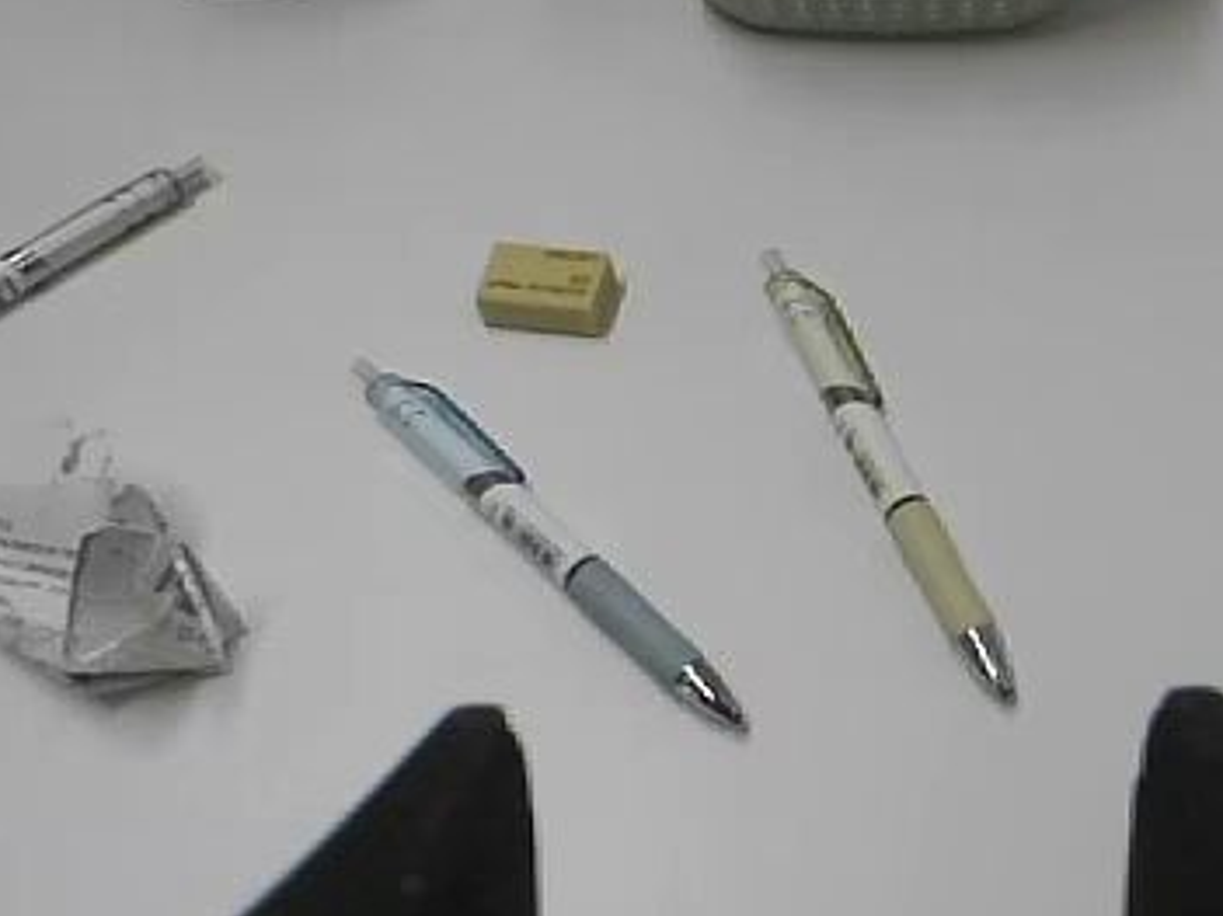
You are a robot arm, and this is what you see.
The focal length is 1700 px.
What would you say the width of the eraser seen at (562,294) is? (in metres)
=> Approximately 0.022 m
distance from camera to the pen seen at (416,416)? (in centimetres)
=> Approximately 42.3 cm
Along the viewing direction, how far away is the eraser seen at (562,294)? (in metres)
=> Approximately 0.442 m
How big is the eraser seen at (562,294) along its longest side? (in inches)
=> Approximately 1.4 in
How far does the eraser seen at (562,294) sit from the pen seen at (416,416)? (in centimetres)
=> Approximately 5.0 cm
